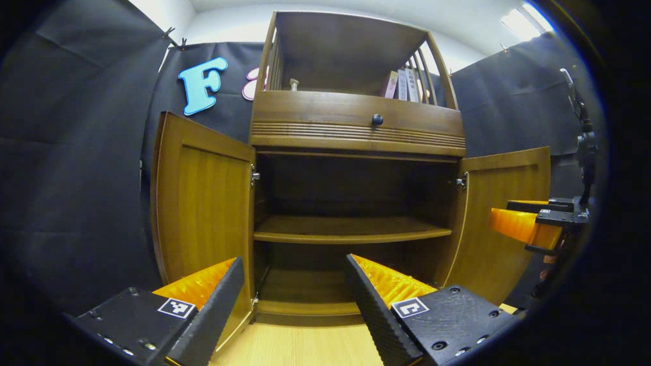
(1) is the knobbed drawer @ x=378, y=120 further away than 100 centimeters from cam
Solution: no
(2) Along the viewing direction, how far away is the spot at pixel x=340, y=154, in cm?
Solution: 41.9 centimeters
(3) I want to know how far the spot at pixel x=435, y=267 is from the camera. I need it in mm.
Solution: 496 millimeters
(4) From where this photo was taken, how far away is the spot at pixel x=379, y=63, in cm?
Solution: 70.1 centimeters
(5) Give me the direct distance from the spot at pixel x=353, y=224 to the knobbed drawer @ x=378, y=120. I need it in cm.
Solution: 33.1 centimeters
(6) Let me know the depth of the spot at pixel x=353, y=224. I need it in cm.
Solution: 57.9 centimeters
